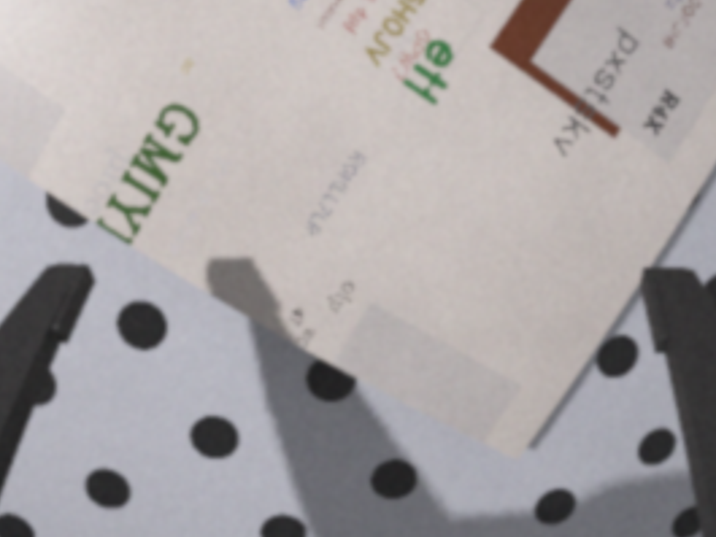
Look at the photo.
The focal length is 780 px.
The camera is separated from point 560,414 by 238 mm.
Relative to the camera, the book at 325,33 sits at a depth of 189 mm.
The depth at point 349,98 is 194 mm.
The distance from the camera to point 293,152 is 196 mm.
